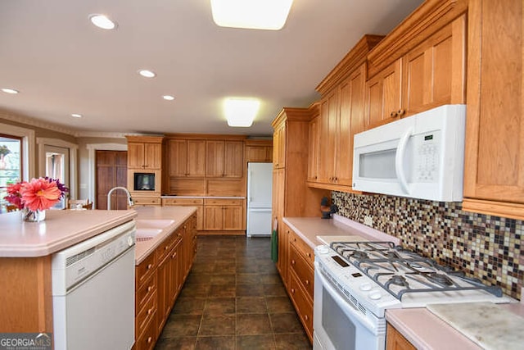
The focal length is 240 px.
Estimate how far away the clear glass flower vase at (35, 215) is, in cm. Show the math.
Edges: (22, 215), (46, 215)
Actual span ≈ 11.9 cm
Span in pixels = 46 - 22 = 24 px
Depth = focal length * actual span / span in pixels = 240 * 11.9 / 24 = 119.0 cm
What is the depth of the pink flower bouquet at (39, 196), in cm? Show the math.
Edges: (5, 200), (67, 188)
Actual span ≈ 29.5 cm
Span in pixels = sqrt((67 - 5)^2 + (200 - 188)^2) = 63 px
Depth = focal length * actual span / span in pixels = 240 * 29.5 / 63 = 112.4 cm
